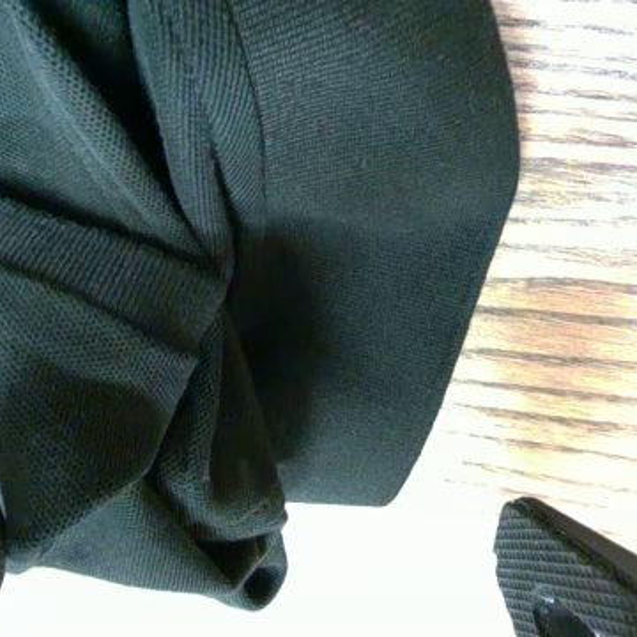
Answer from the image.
The planar move that aligns the end effector with the dark fabric seen at (96, 246) is 2.7 cm to the left and 4.0 cm up.
For the fingertips to be even with the dark fabric seen at (96, 246), the arm must advance 2.6 cm.
